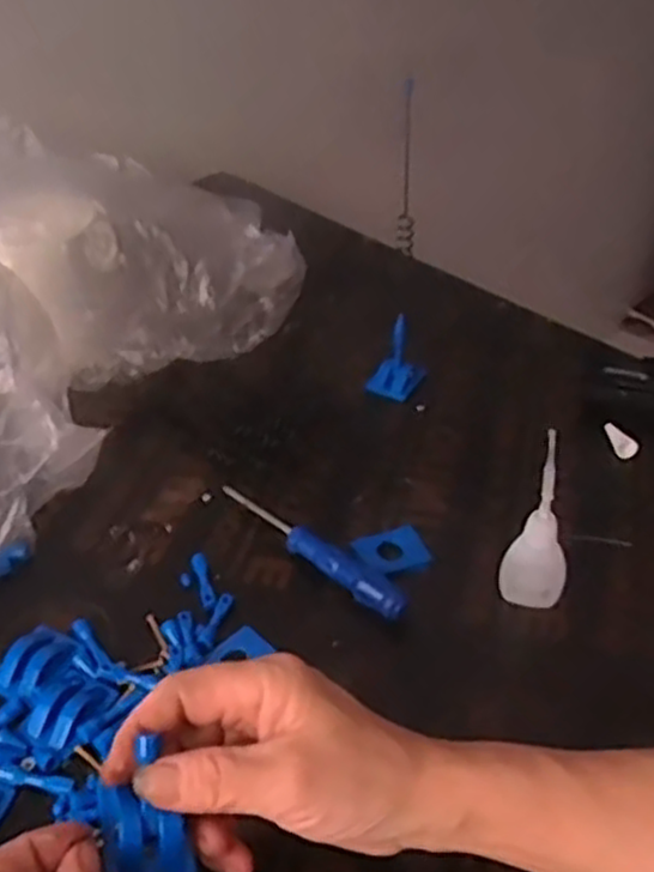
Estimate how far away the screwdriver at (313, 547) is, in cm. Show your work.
Edge pixels: (223, 492), (406, 604)
True span parallel to the image plane ≈ 13.0 cm
Span in pixels = √((406 - 223)² + (604 - 492)²) = 215 px
Focal length ≈ 860 px
Distance from the camera = focal length · true span / span in pixels = 860 · 13.0 / 215 = 52.0 cm
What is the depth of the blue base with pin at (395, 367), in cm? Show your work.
Edge pixels: (403, 314), (367, 392)
True span parallel to the image plane ≈ 6.5 cm
Span in pixels = √((403 - 367)² + (392 - 314)²) = 86 px
Distance from the camera = focal length · true span / span in pixels = 860 · 6.5 / 86 = 65.0 cm
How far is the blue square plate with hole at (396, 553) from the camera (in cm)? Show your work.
Edge pixels: (359, 559), (423, 540)
True span parallel to the image plane ≈ 4.1 cm
Span in pixels = √((423 - 359)² + (559 - 540)²) = 67 px
Distance from the camera = focal length · true span / span in pixels = 860 · 4.1 / 67 = 52.6 cm
